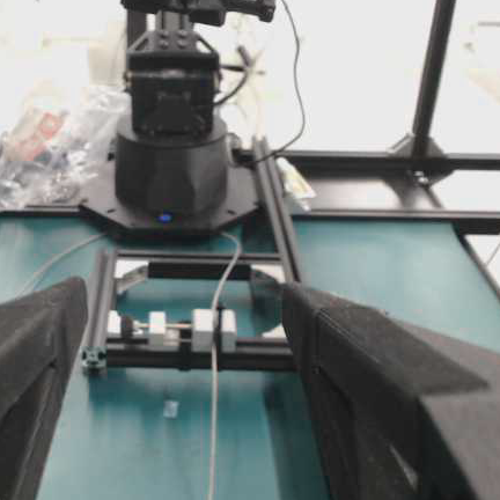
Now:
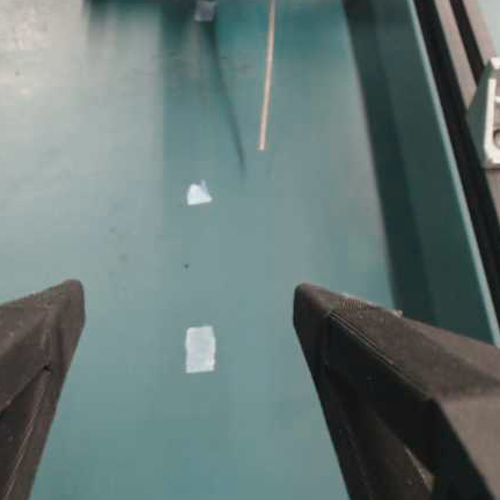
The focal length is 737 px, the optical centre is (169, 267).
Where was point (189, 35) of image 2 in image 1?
[160, 428]
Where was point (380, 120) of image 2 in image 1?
[289, 490]
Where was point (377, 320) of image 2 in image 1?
on the gripper
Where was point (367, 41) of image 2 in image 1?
[280, 429]
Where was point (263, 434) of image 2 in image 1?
out of view
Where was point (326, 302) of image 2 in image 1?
on the gripper
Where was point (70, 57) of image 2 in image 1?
[79, 446]
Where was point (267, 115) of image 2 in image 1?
[214, 488]
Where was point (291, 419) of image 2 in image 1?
out of view
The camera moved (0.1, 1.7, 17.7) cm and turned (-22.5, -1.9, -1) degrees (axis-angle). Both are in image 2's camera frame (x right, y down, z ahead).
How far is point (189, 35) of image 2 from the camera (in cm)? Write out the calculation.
Match in image 1: (160, 428)
Lens distortion: small
Corrected for the turn = (160, 428) rotated by (22.5, 1.9, 1) degrees = (184, 135)
Shift in y = 135 - 35 = 100 px
Pixels from centre = 135 - 267 = -132 px
Depth = (focal length * move down - pixels from centre * move ahead) / shift = (737 * 1.7 - (-132) * 17.7) / 100 = (1252.9 - (-2336.4)) / 100 = 3589.3 / 100 = 35.9 cm
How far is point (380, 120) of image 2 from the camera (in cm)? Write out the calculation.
Match in image 1: (289, 490)
Lens distortion: small
Corrected for the turn = (289, 490) rotated by (22.5, 1.9, 1) degrees = (308, 196)
Shift in y = 196 - 120 = 76 px
Pixels from centre = 196 - 267 = -71 px
Depth = (focal length * move down - pixels from centre * move ahead) / shift = (737 * 1.7 - (-71) * 17.7) / 76 = (1252.9 - (-1256.7)) / 76 = 2509.6 / 76 = 33.0 cm
